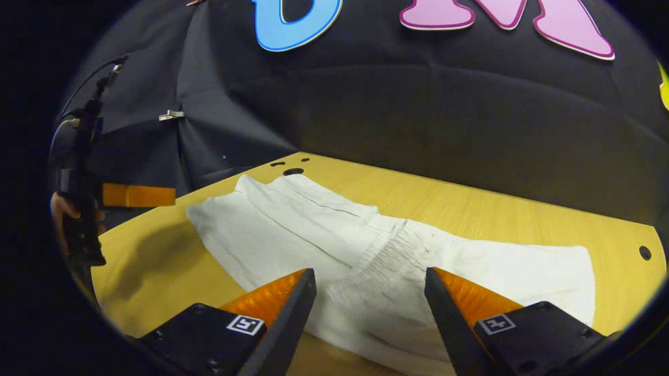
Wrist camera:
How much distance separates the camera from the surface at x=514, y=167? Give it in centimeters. 28.6cm.
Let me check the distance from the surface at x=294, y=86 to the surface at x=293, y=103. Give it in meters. 0.059m.
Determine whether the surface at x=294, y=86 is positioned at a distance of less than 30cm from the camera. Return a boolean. False
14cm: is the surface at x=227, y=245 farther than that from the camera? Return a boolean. True
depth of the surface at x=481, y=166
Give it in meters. 0.339m.
